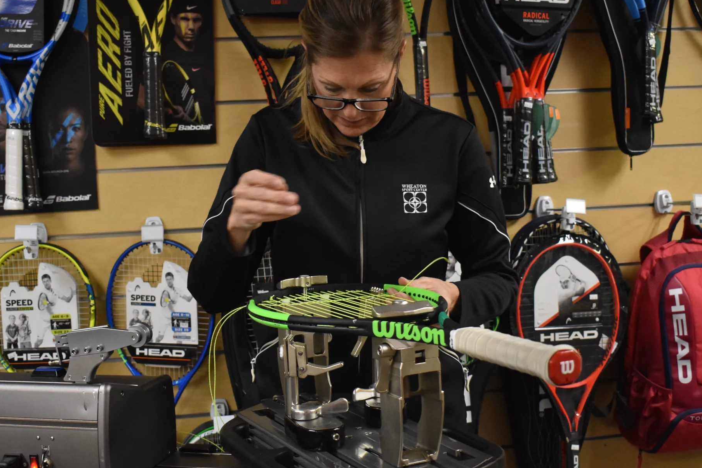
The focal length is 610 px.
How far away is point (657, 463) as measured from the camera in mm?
2571

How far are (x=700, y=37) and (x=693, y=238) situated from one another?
0.81 meters

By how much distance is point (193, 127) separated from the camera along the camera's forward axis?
7.08 feet

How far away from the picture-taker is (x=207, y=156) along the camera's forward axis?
2.20 m

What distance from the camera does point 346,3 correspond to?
4.17ft

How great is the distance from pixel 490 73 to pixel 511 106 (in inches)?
5.6

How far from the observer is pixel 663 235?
7.79ft

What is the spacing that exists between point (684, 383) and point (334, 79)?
1.75 meters

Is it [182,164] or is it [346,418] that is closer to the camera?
[346,418]

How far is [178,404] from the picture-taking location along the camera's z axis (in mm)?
2246

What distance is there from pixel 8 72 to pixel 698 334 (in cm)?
262

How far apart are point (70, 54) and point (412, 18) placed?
1.22 metres

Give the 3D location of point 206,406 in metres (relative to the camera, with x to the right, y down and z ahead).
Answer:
(-0.53, 0.64, 2.26)

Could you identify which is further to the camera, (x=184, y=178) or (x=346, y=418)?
(x=184, y=178)

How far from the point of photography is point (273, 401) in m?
1.36

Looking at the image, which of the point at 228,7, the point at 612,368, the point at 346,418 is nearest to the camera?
the point at 346,418

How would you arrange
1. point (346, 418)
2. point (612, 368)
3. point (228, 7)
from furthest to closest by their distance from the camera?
point (612, 368), point (228, 7), point (346, 418)

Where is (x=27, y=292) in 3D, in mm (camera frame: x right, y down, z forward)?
(-1146, 206, 2142)

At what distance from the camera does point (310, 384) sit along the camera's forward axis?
1.52 metres

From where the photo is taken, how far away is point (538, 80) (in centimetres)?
216

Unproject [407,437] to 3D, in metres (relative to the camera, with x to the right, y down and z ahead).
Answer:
(0.11, 0.38, 1.17)

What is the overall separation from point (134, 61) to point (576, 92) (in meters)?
1.67

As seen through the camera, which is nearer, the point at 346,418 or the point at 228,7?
the point at 346,418
